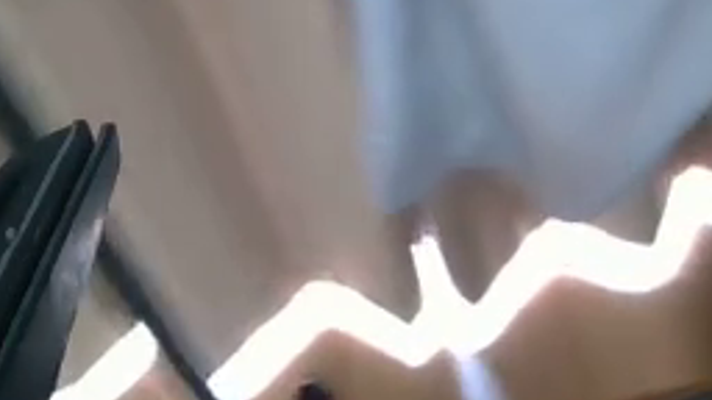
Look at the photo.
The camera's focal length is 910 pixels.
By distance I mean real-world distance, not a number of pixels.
- line length the spot at x=479, y=276 to the spot at x=513, y=329: 66 mm
- the spot at x=513, y=329 camera distance: 927 mm
- nearer the camera, the spot at x=260, y=115 or the spot at x=521, y=9: The spot at x=521, y=9
- camera-to-spot at x=187, y=73 distance: 641 mm
